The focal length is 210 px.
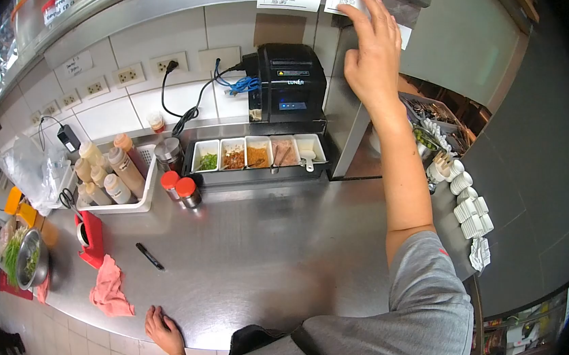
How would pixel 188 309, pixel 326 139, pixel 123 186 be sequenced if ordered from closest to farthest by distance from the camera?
pixel 188 309
pixel 123 186
pixel 326 139

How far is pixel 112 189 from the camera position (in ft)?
1.58

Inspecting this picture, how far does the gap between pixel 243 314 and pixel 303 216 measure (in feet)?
1.17

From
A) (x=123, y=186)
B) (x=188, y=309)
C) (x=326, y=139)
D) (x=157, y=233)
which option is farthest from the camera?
(x=326, y=139)

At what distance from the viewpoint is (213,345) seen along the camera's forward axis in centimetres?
38.7

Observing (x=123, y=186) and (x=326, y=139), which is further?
(x=326, y=139)

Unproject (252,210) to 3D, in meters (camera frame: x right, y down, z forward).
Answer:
(-0.103, 0.105, 0.661)

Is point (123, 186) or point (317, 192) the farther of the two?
point (317, 192)

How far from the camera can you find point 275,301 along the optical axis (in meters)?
0.50

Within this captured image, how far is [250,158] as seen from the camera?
0.74 meters

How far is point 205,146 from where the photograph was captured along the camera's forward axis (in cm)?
71.0

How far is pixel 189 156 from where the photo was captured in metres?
0.66

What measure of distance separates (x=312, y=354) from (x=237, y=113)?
69.0 centimetres

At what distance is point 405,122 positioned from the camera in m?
0.24

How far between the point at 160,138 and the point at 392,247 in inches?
31.39

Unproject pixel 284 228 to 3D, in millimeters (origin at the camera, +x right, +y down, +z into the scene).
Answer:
(1, 158, 638)

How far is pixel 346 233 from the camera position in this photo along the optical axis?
63.2 centimetres

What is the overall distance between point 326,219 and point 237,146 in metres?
0.40

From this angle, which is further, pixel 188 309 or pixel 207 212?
pixel 207 212

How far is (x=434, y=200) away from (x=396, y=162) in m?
0.82

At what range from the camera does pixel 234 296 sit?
19.30 inches

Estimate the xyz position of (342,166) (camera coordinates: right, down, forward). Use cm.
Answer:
(20.0, -3.9, 69.8)

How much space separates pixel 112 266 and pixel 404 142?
0.81 metres
